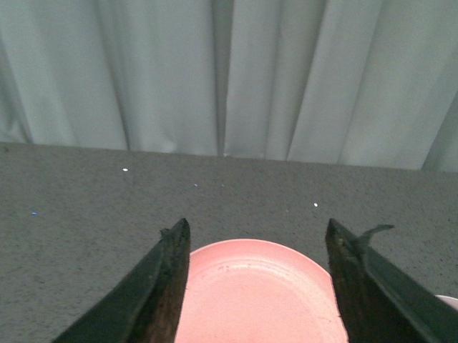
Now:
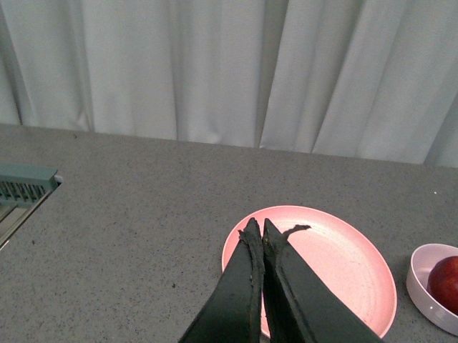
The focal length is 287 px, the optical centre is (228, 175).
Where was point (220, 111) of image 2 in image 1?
[172, 114]
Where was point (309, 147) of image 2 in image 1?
[283, 153]
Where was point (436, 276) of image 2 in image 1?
out of view
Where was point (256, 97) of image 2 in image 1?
[213, 96]
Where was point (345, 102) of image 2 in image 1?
[321, 99]
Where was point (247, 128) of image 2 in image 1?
[207, 134]
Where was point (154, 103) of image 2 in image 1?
[94, 107]
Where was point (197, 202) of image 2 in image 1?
[132, 233]
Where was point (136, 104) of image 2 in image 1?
[73, 110]
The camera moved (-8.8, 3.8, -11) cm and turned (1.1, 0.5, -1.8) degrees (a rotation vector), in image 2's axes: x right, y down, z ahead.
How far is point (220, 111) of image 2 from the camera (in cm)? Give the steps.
Same point in image 1: (172, 114)
Lens distortion: small
Corrected for the turn = (172, 114) rotated by (-1.1, -0.5, 1.8) degrees = (171, 118)
Disparity in x = 171 - 220 = -49 px
Pixels from centre = 171 - 228 = -57 px
Depth = (focal length · move right - pixels from centre · move ahead) / disparity = (287 · (-8.8) - (-57) · (-11)) / (-49) = (-2525.6 - 627) / (-49) = -3152.6 / (-49) = 64.3 cm
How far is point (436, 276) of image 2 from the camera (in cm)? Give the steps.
Same point in image 1: out of view, so can't triangulate
Depth ≈ 35.6 cm
